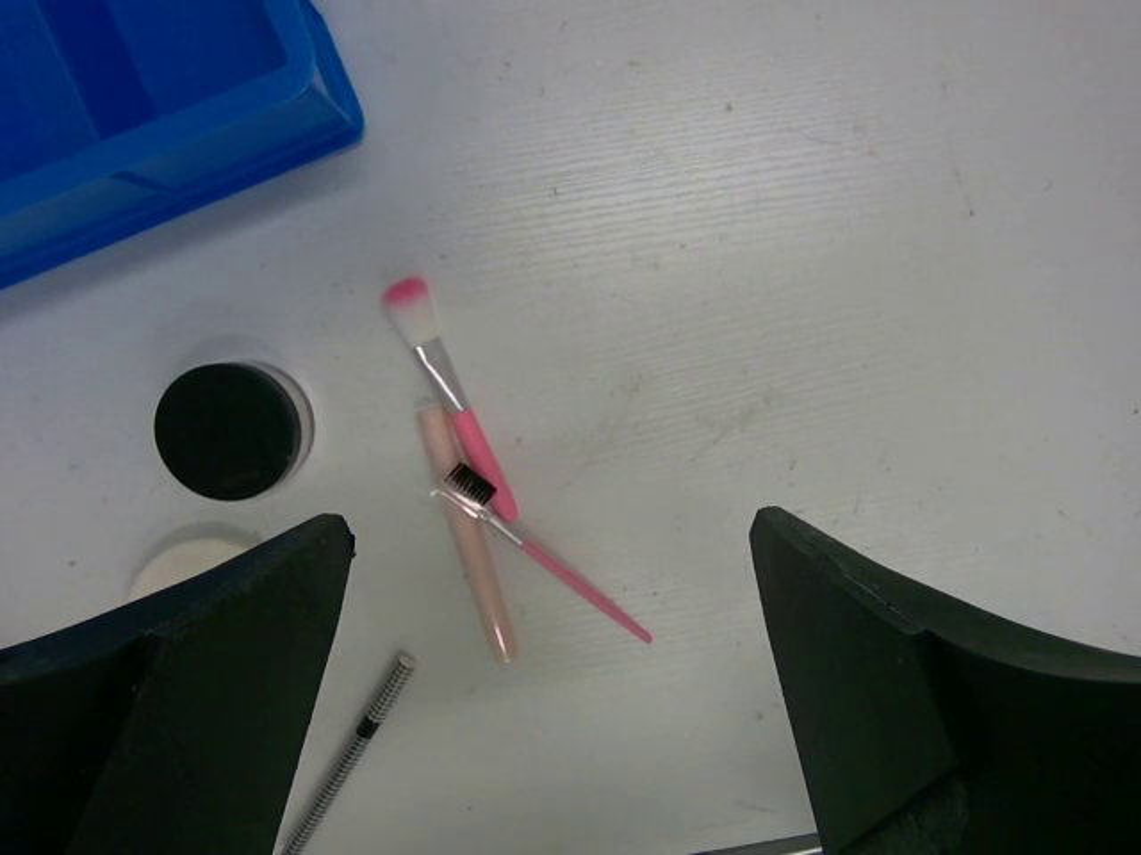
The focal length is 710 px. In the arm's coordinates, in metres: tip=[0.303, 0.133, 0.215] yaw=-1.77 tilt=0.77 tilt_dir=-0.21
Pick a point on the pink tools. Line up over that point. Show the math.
Pink tools: at (467, 447)
Spot straight below the gripper: (562, 430)
Offset right in the image: about -0.045 m
Offset up in the image: about -0.007 m
Image right, in the arm's axes = (cos(yaw), sin(yaw)) = (cos(-1.77), sin(-1.77)) = (-0.198, -0.980)
Image up, in the arm's axes = (-sin(yaw), cos(yaw)) = (0.980, -0.198)
Move = offset right * image right + offset up * image up = -0.045 * (-0.198, -0.980) + (-0.007) * (0.980, -0.198) = (0.002, 0.045) m
Goal = tip + move = (0.303, 0.133) + (0.002, 0.045) = (0.305, 0.178) m
Length of the move = sqrt(0.002^2 + 0.045^2) = 0.045 m
Already lined up (within 0.02 m)? 0.045 >= 0.02, so no
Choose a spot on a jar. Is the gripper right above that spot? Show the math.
Jar: at (229, 431)
Spot straight below the gripper: (562, 430)
Offset right in the image: about -0.145 m
Offset up in the image: about 0.004 m
Image right, in the arm's axes = (cos(yaw), sin(yaw)) = (cos(-1.77), sin(-1.77)) = (-0.198, -0.980)
Image up, in the arm's axes = (-sin(yaw), cos(yaw)) = (0.980, -0.198)
Move = offset right * image right + offset up * image up = -0.145 * (-0.198, -0.980) + 0.004 * (0.980, -0.198) = (0.033, 0.141) m
Goal = tip + move = (0.303, 0.133) + (0.033, 0.141) = (0.336, 0.274) m
Length of the move = sqrt(0.033^2 + 0.141^2) = 0.145 m
Lined up (within 0.02 m)? 0.145 >= 0.02, so no
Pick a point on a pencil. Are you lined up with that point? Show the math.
Pencil: at (346, 763)
Spot straight below the gripper: (562, 430)
Offset right in the image: about -0.112 m
Offset up in the image: about -0.168 m
Image right, in the arm's axes = (cos(yaw), sin(yaw)) = (cos(-1.77), sin(-1.77)) = (-0.198, -0.980)
Image up, in the arm's axes = (-sin(yaw), cos(yaw)) = (0.980, -0.198)
Move = offset right * image right + offset up * image up = -0.112 * (-0.198, -0.980) + (-0.168) * (0.980, -0.198) = (-0.142, 0.143) m
Goal = tip + move = (0.303, 0.133) + (-0.142, 0.143) = (0.161, 0.276) m
Length of the move = sqrt((-0.142)^2 + 0.143^2) = 0.202 m
Lined up (within 0.02 m)? 0.202 >= 0.02, so no
